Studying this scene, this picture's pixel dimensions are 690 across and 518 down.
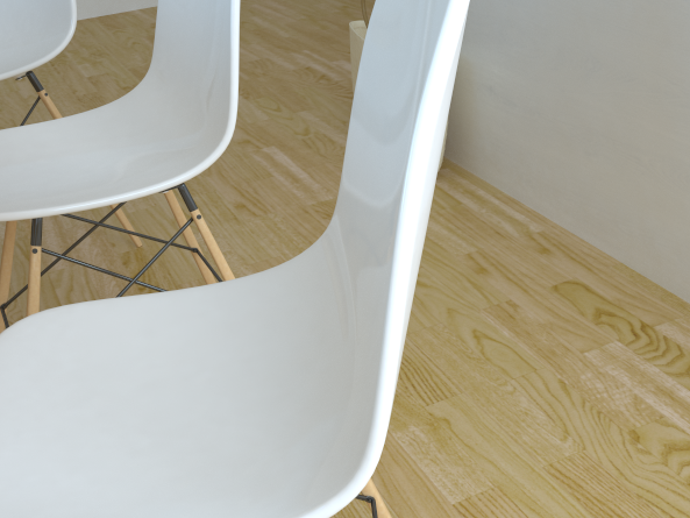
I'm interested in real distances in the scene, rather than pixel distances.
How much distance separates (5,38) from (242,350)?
1.51 meters

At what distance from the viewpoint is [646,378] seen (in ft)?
5.50

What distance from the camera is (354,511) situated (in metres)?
1.48

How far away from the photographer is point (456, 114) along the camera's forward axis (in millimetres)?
2548

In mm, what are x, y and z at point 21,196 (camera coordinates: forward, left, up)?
(1452, 444, 87)

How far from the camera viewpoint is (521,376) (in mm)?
1728

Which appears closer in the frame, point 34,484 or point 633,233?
point 34,484

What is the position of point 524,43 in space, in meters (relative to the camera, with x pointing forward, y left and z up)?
(2.16, -0.38, 0.46)

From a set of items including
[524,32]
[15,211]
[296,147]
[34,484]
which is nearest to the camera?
[34,484]

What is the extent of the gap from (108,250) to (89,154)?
31.1 inches

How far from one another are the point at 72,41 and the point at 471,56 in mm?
2407

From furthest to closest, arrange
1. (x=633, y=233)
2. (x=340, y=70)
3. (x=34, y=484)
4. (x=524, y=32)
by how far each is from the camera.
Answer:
(x=340, y=70), (x=524, y=32), (x=633, y=233), (x=34, y=484)

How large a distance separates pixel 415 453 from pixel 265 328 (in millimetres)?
612

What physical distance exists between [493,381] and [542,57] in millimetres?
750

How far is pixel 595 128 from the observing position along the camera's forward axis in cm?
200

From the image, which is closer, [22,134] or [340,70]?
[22,134]

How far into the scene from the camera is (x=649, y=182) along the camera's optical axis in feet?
6.19

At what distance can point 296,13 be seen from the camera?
4.36 meters

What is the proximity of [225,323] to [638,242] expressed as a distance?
115 centimetres

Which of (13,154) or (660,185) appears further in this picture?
(660,185)

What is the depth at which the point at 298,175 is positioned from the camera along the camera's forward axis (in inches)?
105

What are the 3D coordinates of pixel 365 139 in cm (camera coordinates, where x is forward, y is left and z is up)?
(99, -2, 12)

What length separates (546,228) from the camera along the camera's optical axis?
223 cm
